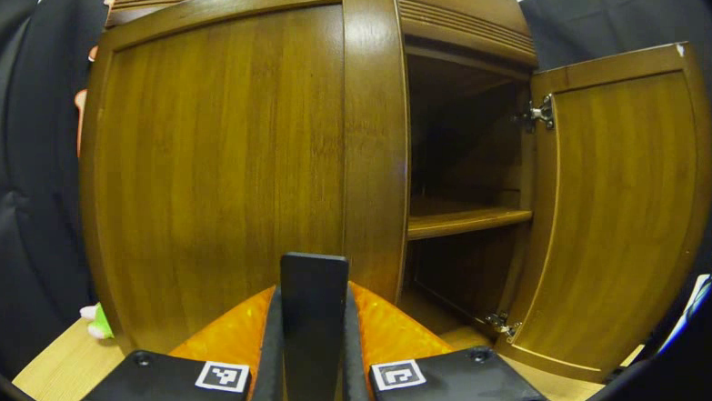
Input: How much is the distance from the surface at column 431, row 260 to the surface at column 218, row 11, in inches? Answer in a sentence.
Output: A straight line from the surface at column 431, row 260 to the surface at column 218, row 11 would be 26.9 inches long.
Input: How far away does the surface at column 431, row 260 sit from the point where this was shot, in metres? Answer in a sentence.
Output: The distance from the camera to the surface at column 431, row 260 is 0.682 metres.
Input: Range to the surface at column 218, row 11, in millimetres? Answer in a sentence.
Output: The surface at column 218, row 11 sits 134 millimetres from the camera.
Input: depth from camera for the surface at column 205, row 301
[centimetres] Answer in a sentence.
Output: The depth of the surface at column 205, row 301 is 16.0 centimetres.
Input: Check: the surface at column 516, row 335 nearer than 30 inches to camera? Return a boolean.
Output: true
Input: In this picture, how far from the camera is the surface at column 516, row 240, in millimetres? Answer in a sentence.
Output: From where the picture was taken, the surface at column 516, row 240 is about 410 millimetres away.
